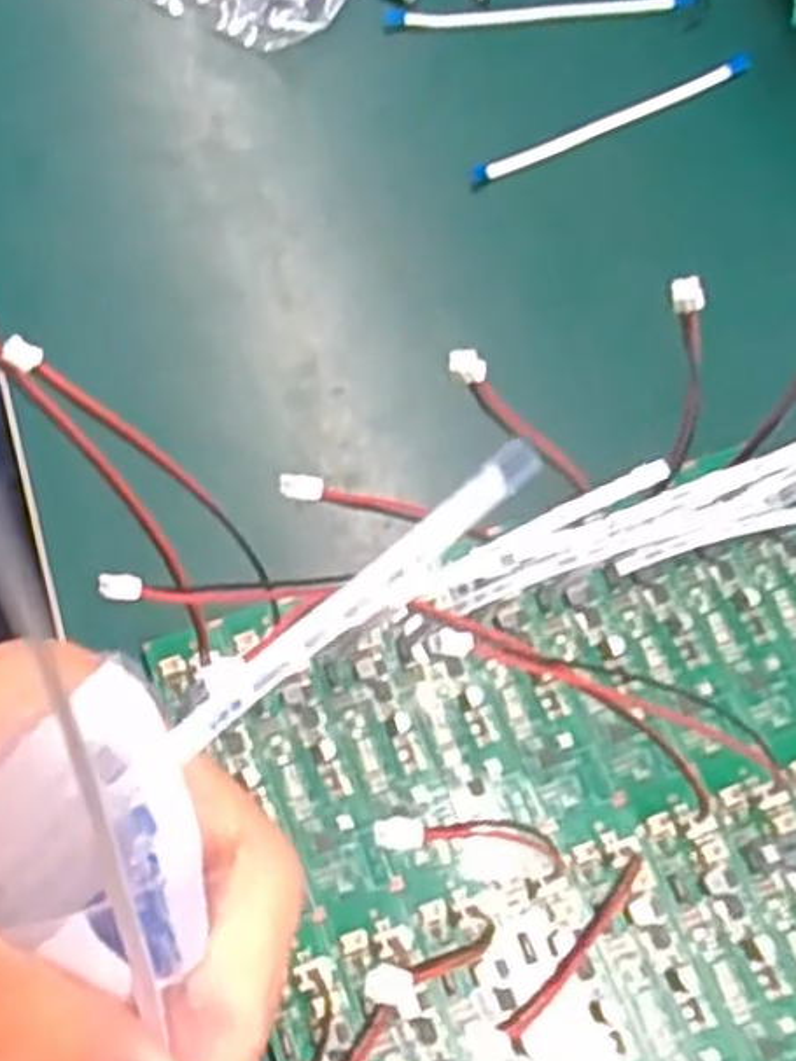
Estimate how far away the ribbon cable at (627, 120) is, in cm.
41.6
